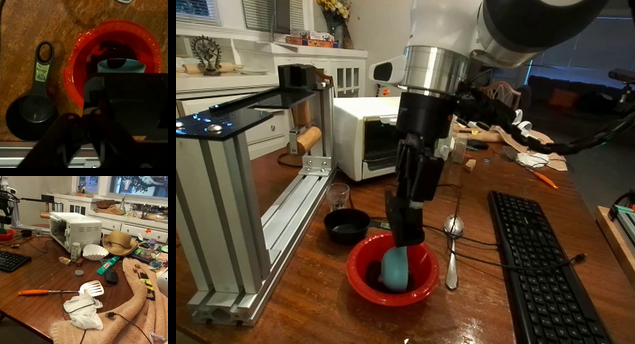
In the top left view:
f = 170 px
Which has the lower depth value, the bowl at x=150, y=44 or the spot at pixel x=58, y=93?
Pretty sure it's the bowl at x=150, y=44.
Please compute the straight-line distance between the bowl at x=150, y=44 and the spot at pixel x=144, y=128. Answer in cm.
About 13.4 cm apart.
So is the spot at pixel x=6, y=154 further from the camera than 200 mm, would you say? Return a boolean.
true
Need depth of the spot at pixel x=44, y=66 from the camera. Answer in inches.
9.6 in from the camera.
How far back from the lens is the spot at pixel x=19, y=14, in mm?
The depth is 245 mm.
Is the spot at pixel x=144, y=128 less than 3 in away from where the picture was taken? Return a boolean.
false
